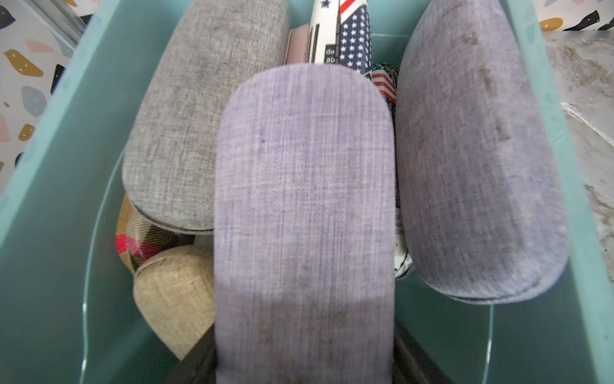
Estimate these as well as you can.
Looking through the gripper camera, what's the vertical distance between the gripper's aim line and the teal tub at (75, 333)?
1.7 cm down
